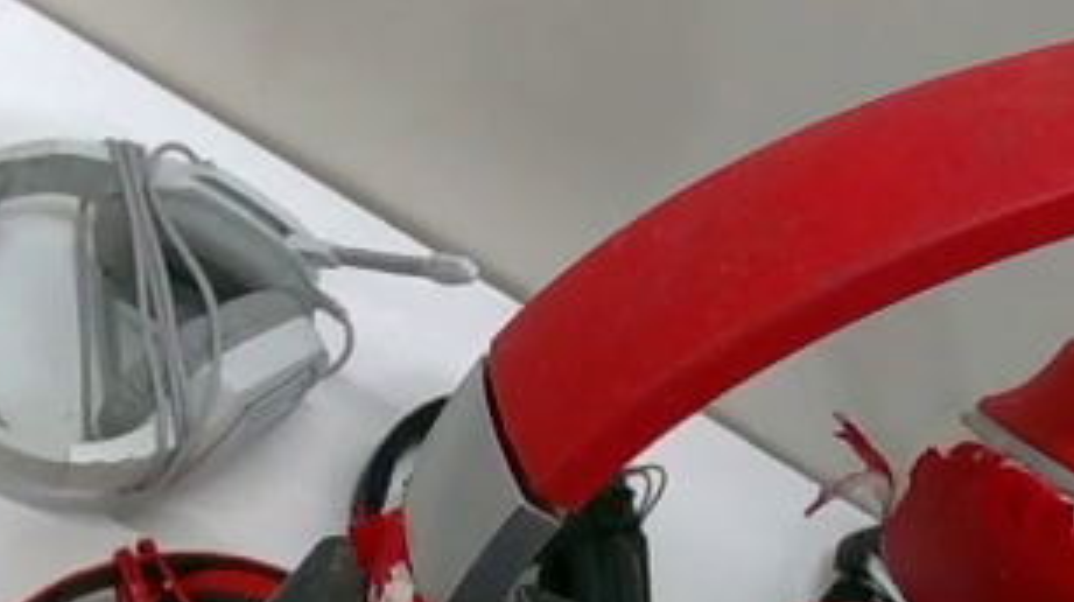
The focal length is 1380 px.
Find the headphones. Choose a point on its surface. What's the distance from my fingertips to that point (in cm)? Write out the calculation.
Where the fingertips would meet: at (412, 582), depth ≈ 14.9 cm
Headphones: at (201, 278), depth ≈ 63.2 cm
Forward = object depth - fingertip depth = 63.2 - 14.9 = 48.3 cm
Right of the fingertips ≈ -11.7 cm
Down from the fingertips ≈ -8.6 cm
Straight-line distance = √(forward² + right² + down²) = √(48.3² + (-11.7)² + (-8.6)²) = 50.4 cm
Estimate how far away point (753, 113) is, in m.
0.73
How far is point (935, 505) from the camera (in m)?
0.14
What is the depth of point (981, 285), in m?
0.82
